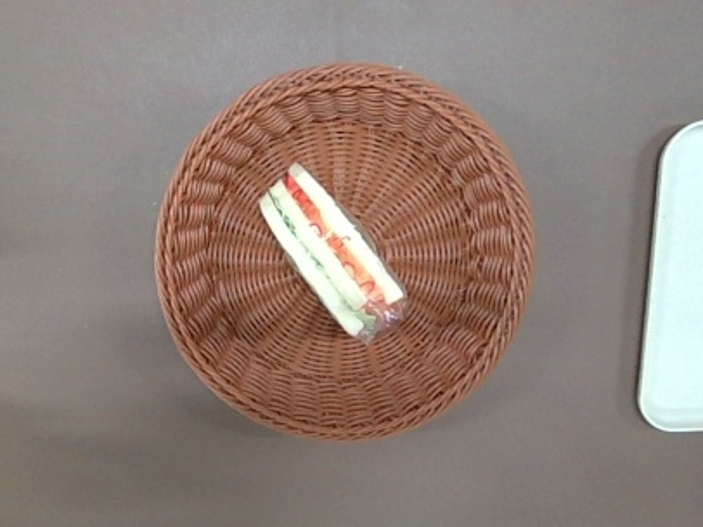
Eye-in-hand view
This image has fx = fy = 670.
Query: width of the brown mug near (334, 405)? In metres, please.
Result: Can't see any brown mug
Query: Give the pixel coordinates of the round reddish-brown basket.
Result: (463, 214)
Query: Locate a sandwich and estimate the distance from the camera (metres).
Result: (328, 250), 0.484 metres
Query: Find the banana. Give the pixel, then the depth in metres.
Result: Not in this picture
